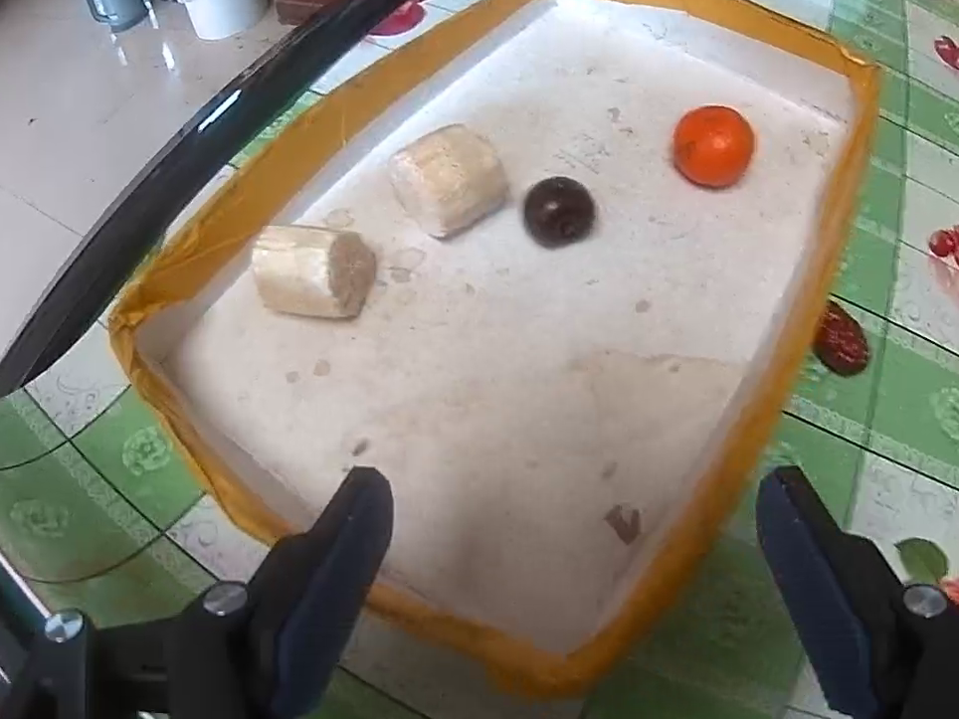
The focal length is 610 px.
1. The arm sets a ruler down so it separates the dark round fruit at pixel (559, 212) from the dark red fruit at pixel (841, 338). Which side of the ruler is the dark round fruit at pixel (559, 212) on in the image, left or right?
left
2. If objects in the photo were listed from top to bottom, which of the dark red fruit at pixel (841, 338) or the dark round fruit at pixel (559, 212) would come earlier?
the dark round fruit
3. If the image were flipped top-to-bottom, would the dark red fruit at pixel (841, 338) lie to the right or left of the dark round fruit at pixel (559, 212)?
right
